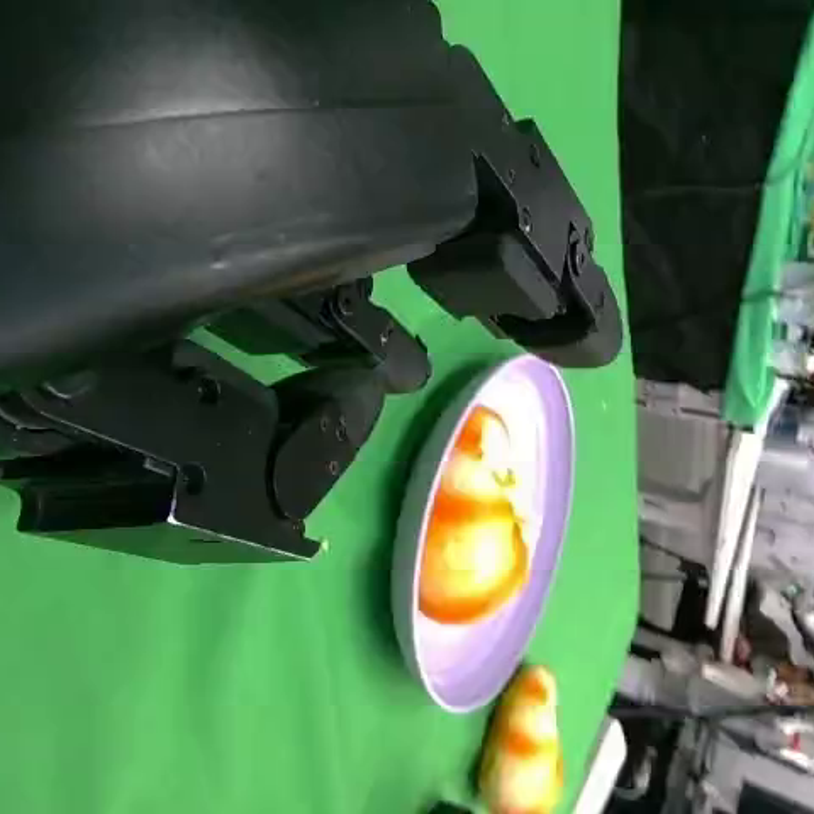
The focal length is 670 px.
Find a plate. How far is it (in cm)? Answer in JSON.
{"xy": [450, 670], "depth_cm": 36.7}
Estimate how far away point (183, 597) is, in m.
0.21
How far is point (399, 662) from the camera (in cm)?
33.6
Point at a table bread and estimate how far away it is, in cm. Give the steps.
Pixel: (519, 765)
Edge pixels: (485, 739), (560, 739)
Apparent size = 560 − 485 = 75 px
True size ≈ 5.3 cm
Distance = focal length × true size ÷ apparent size = 670 × 5.3 ÷ 75 = 47.3 cm
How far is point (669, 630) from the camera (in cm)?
370.1
